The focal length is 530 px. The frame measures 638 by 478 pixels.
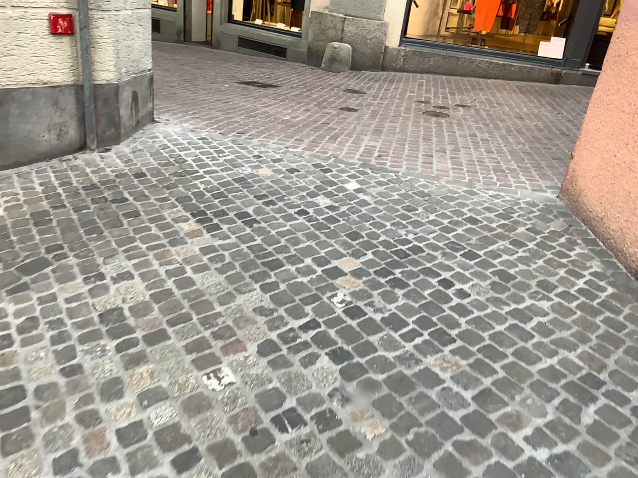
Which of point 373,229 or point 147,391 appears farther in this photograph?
point 373,229

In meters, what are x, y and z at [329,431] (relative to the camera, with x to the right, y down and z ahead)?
(0.05, 0.62, 1.71)

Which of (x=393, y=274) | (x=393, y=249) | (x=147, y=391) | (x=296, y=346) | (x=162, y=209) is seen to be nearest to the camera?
(x=147, y=391)

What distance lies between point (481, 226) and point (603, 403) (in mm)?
1327

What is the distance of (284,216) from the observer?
2.97 metres

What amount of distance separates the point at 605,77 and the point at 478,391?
2198 millimetres

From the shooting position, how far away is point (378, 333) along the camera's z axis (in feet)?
6.97

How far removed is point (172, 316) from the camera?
7.17 feet

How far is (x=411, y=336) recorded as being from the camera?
6.95 feet

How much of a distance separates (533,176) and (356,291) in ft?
7.02

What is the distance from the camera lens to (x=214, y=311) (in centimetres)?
222

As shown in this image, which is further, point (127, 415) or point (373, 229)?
point (373, 229)

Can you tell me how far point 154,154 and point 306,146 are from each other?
1133 millimetres

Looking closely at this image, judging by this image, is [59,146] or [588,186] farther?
[59,146]

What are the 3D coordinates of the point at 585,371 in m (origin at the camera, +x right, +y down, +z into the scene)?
(1.02, 0.50, 1.99)

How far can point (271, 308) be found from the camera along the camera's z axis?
7.37 feet

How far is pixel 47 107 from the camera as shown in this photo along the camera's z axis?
3420mm

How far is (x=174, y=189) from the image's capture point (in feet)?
10.7

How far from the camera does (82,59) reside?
3.46 meters

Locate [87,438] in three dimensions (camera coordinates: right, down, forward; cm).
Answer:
(-70, 62, 165)

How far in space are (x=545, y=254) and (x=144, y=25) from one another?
125 inches

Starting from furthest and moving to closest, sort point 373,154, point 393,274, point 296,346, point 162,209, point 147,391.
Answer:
point 373,154, point 162,209, point 393,274, point 296,346, point 147,391

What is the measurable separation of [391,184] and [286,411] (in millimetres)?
2032
